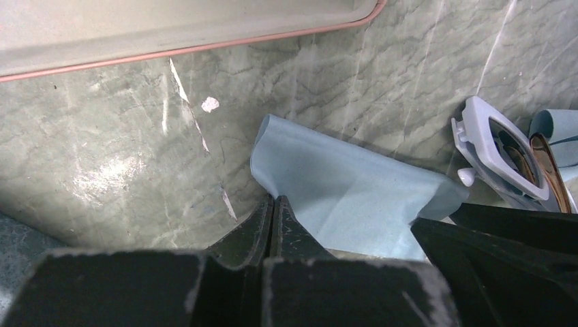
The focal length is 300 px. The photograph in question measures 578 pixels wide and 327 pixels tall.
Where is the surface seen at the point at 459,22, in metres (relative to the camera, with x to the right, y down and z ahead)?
(0.081, -0.068, 0.138)

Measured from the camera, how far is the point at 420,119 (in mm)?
156

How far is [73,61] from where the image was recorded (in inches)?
3.99

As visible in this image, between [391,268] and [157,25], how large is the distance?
0.365ft

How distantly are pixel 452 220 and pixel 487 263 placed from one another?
6.4 centimetres

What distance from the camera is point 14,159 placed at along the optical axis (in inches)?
4.49

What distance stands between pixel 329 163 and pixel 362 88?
39 mm

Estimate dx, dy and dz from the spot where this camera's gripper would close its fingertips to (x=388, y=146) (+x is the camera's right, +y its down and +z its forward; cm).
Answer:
(6.0, -2.7, 0.9)

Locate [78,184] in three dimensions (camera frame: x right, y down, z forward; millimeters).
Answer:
(-90, 8, 124)

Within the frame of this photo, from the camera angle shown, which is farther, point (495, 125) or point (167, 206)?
point (495, 125)

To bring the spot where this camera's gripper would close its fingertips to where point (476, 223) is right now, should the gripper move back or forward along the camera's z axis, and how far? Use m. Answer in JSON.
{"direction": "forward", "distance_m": 0.024}

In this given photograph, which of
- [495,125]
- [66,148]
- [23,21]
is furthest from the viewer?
[495,125]

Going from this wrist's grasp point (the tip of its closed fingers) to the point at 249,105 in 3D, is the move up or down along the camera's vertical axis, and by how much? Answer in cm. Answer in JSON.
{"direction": "up", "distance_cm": 4.4}

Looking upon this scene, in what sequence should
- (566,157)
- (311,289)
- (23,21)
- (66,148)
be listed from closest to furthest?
(311,289) < (23,21) < (66,148) < (566,157)

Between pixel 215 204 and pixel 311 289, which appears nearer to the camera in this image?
pixel 311 289

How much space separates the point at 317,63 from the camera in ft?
0.42

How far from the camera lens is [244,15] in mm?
110

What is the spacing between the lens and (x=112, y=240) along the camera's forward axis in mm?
139

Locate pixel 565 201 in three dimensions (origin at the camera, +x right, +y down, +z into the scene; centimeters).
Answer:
(15.2, 2.0, 16.0)

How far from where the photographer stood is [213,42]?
111 mm

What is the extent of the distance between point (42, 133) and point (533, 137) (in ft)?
0.77

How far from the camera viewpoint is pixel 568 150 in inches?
6.95

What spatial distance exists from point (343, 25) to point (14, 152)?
13.9 centimetres

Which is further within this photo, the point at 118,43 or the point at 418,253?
the point at 418,253

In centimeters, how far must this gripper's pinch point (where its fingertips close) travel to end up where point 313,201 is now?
2.1

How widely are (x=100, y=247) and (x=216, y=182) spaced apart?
6.4cm

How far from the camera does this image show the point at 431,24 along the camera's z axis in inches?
5.33
